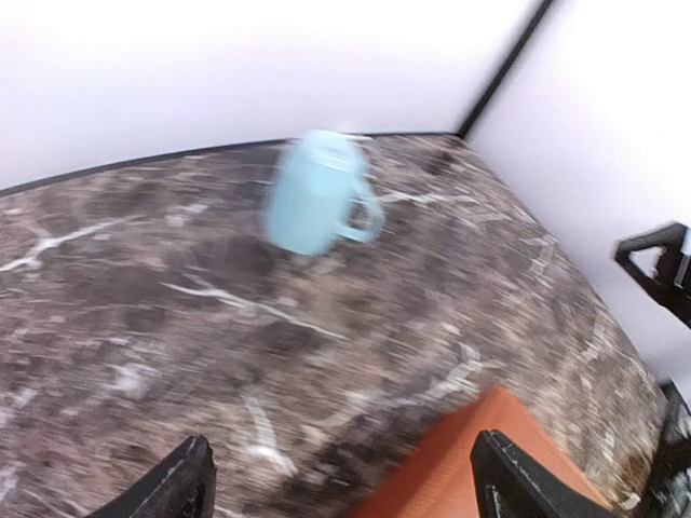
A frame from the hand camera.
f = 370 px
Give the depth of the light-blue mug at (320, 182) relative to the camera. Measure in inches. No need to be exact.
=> 13in
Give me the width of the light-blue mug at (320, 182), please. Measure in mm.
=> 104mm
